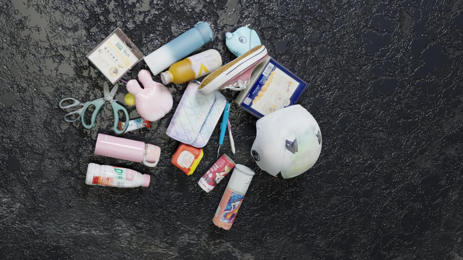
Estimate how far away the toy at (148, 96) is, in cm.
114.3
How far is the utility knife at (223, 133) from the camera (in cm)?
122.8
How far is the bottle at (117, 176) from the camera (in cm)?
119.5
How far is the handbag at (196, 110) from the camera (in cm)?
118.3
